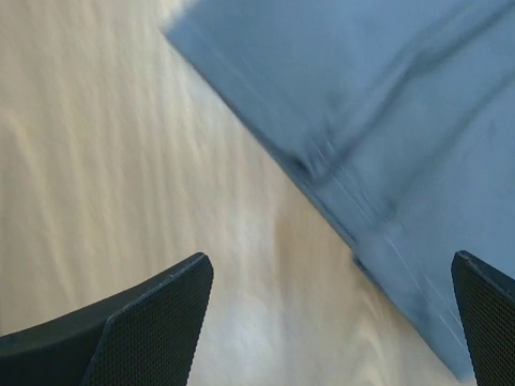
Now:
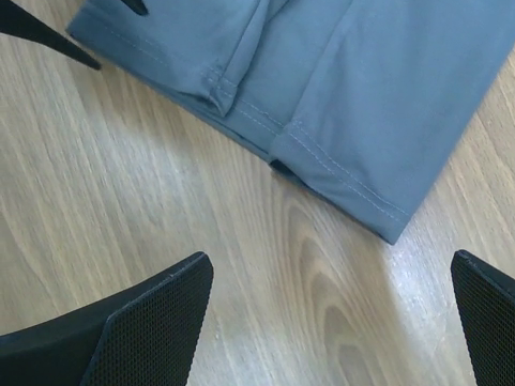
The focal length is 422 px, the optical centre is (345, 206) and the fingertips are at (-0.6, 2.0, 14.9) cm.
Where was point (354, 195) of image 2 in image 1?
[439, 322]
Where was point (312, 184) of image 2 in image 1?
[395, 300]
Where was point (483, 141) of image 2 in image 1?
out of view
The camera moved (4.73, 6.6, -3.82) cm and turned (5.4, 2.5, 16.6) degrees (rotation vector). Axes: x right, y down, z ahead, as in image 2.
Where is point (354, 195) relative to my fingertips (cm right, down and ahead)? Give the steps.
Match in image 1: (439, 322)
Lens distortion: small
Without the rotation = (439, 322) rotated by (-5.4, -2.5, -16.6) degrees = (458, 334)
Shift in y = 334 − 195 = 139 px
Pixels from centre = 334 − 206 = 128 px
Depth = (focal length × move down − pixels from centre × move ahead) / shift = (422 × 6.6 − 128 × (-3.82)) / 139 = (2785.2 − (-488.96)) / 139 = 3274.16 / 139 = 23.6 cm
Right of the camera = (x − centre x) × depth / focal length = (354 − 345) × 23.6 / 422 = 0.5 cm
Down from the camera = (y − centre y) × depth / focal length = (195 − 206) × 23.6 / 422 = -0.6 cm
From the fingertips = (right, down, depth) − fingertips = (0.5, -0.6, 23.6) − (-0.6, 2.0, 14.9) = (1.1, -2.6, 8.7) cm
Is that point where the fingertips would close? no
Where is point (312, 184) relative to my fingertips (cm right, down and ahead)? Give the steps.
Match in image 1: (395, 300)
Lens distortion: small
Without the rotation = (395, 300) rotated by (-5.4, -2.5, -16.6) degrees = (409, 325)
Shift in y = 325 − 184 = 141 px
Pixels from centre = 325 − 206 = 119 px
Depth = (focal length × move down − pixels from centre × move ahead) / shift = (422 × 6.6 − 119 × (-3.82)) / 141 = (2785.2 − (-454.58)) / 141 = 3239.78 / 141 = 23.0 cm
Right of the camera = (x − centre x) × depth / focal length = (312 − 345) × 23.0 / 422 = -1.8 cm
Down from the camera = (y − centre y) × depth / focal length = (184 − 206) × 23.0 / 422 = -1.2 cm
From the fingertips = (right, down, depth) − fingertips = (-1.8, -1.2, 23.0) − (-0.6, 2.0, 14.9) = (-1.2, -3.2, 8.1) cm
Is that point where the fingertips would close? no
